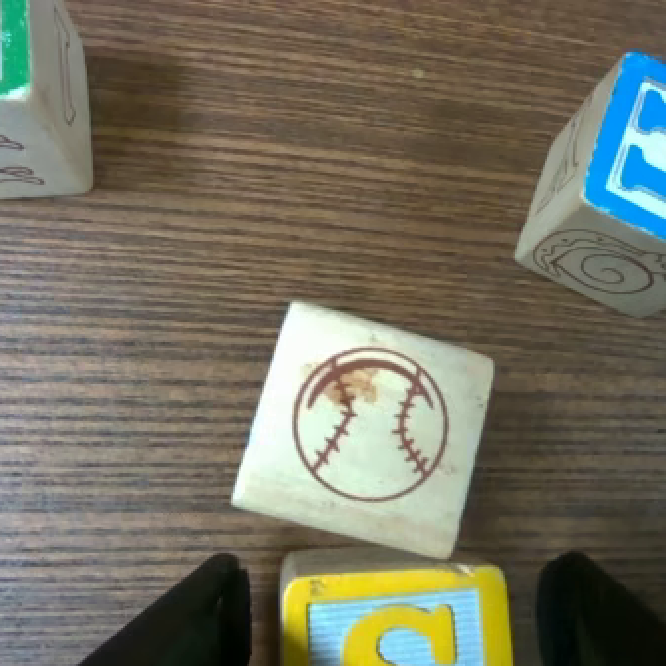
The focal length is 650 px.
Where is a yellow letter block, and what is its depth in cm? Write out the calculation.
Position in the image: (396, 617)
Opposite edges: (283, 631), (507, 631)
Size in the image = 507 - 283 = 224 px
Actual size ≈ 2.9 cm
Depth = focal length * actual size / size in the image = 650 * 2.9 / 224 = 8.4 cm
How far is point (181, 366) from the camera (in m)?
0.11
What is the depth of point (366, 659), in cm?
8.0
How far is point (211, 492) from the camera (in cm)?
11.1
